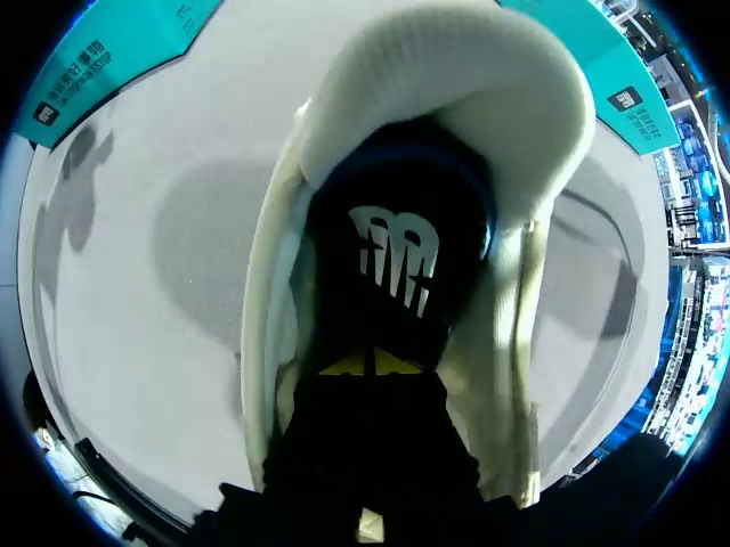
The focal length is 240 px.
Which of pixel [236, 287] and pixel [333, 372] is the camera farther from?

pixel [236, 287]

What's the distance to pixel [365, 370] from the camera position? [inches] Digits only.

3.2

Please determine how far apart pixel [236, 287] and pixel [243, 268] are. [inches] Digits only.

0.5

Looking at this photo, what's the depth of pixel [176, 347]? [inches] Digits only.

4.6

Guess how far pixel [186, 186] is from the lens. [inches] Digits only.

4.7

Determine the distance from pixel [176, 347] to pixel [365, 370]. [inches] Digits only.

5.4

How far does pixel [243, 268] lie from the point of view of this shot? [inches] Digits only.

5.0

